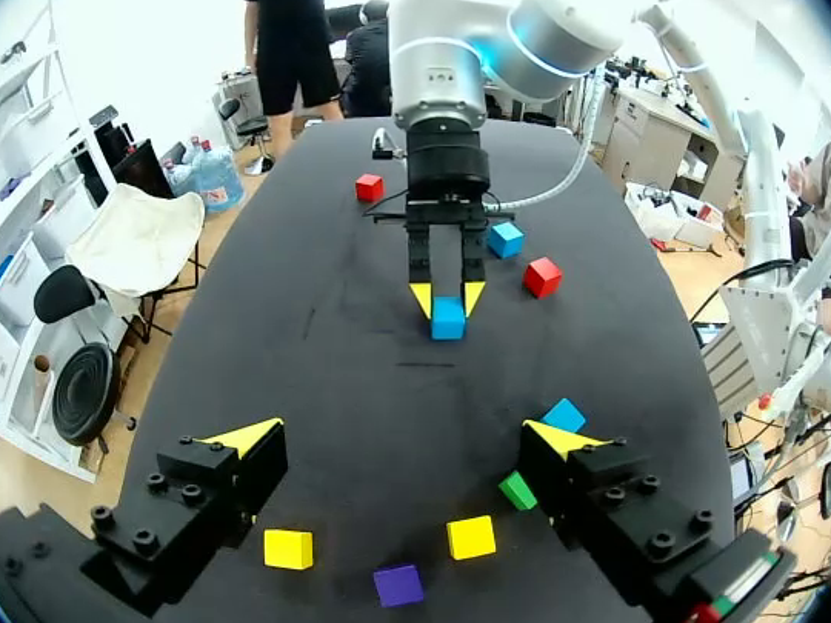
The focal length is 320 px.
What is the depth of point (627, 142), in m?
1.447
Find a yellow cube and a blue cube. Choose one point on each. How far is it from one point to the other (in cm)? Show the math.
Yellow cube: pixel (470, 537), depth ≈ 18.4 cm
Blue cube: pixel (450, 311), depth ≈ 31.0 cm
Difference in the image plane ≈ 16.0 cm
Depth difference = 31.0 - 18.4 = 12.6 cm
Distance = √(difference in the image plane² + depth difference²) = √(16.0² + 12.6²) = 20.4 cm
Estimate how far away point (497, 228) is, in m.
0.386
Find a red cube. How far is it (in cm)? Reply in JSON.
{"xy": [542, 277], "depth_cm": 33.2}
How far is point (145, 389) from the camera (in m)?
1.069
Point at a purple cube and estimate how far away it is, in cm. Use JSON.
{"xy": [397, 583], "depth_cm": 16.4}
